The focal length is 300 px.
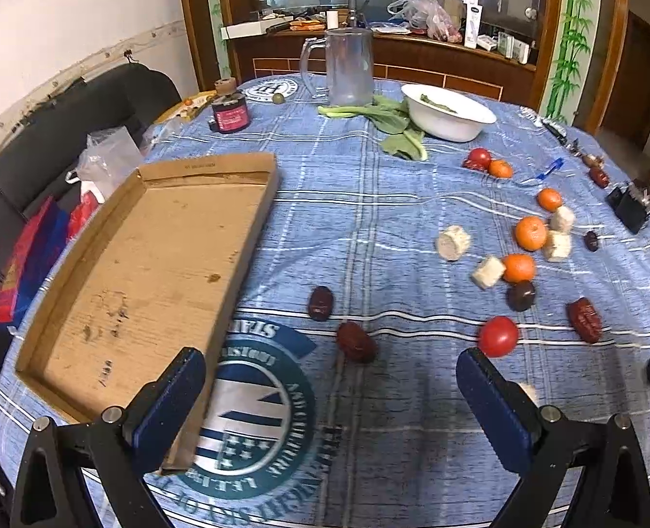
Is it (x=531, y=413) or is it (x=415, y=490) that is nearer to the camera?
(x=531, y=413)

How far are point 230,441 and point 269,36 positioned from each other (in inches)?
48.32

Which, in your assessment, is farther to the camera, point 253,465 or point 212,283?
point 212,283

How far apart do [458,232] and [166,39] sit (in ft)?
5.60

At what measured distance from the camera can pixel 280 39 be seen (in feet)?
2.89

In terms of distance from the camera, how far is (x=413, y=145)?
37.2cm

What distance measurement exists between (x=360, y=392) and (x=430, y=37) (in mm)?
1032

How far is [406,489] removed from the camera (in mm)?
137

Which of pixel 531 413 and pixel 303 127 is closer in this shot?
pixel 531 413

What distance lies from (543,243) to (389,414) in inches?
8.73

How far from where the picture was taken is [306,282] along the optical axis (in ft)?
0.78

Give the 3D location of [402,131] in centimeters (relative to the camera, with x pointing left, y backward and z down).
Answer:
(-11.3, -39.5, -19.4)

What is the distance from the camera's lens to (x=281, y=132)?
411 millimetres

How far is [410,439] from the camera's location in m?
0.16

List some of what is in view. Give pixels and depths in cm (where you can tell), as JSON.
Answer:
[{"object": "blue checked tablecloth", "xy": [382, 208], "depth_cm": 29.6}, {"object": "red tomato", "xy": [498, 336], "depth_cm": 17.7}, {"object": "empty cardboard tray", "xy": [155, 271], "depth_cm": 25.1}, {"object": "black sofa", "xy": [19, 179]}]

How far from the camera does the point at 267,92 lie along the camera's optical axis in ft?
1.74

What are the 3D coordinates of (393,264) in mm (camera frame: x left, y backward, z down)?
(-58, -248, 1)

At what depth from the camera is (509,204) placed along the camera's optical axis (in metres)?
0.29
